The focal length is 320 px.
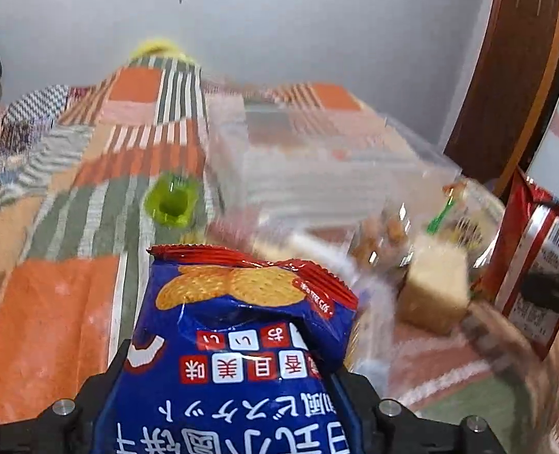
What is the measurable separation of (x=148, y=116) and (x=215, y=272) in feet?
2.002

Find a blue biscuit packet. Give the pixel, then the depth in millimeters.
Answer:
(233, 374), 71 millimeters

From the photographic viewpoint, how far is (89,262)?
0.236 metres

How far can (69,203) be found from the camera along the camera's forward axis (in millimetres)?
295

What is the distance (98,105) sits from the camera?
0.574m

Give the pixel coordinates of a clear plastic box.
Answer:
[311,158]

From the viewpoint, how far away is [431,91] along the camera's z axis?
6.578ft

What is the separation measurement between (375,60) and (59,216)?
6.562 ft

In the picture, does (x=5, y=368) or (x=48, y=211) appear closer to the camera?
(x=5, y=368)

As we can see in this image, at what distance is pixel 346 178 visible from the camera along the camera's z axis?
0.278m

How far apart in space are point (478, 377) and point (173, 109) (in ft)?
2.210

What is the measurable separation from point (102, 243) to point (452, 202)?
0.347 metres

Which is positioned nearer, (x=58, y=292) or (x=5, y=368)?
(x=5, y=368)

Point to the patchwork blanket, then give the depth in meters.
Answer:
(38, 322), 0.178 meters

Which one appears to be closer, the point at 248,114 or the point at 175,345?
the point at 175,345

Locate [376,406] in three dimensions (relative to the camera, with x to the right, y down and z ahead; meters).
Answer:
(0.028, 0.047, 0.074)

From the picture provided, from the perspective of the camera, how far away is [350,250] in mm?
259

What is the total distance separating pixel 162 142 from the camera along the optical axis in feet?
1.674

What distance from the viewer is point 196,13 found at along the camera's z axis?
1.285 m

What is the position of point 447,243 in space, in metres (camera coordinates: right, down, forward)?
(0.153, 0.011, 0.258)

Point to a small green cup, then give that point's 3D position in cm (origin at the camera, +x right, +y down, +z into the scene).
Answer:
[173,200], at (-9.7, -2.6, 28.0)
